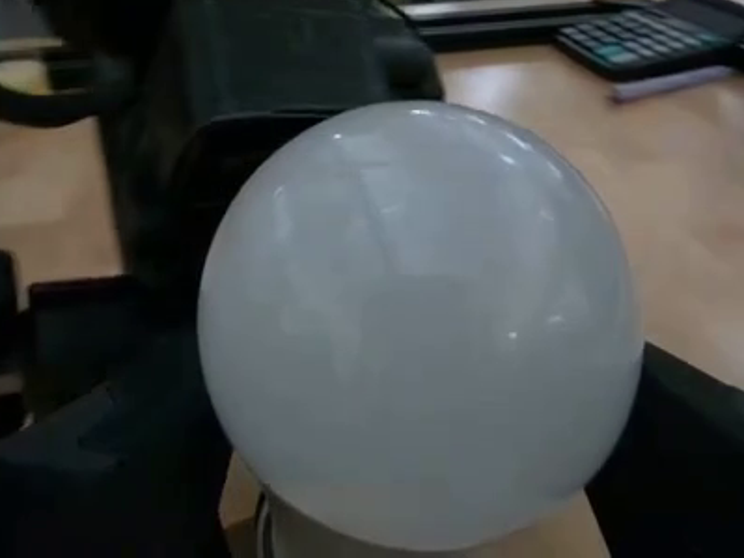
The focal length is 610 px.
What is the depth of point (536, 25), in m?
0.610
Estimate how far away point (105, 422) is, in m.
0.065
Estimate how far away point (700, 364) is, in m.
0.255
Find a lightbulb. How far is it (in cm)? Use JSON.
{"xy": [418, 334], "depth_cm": 6.4}
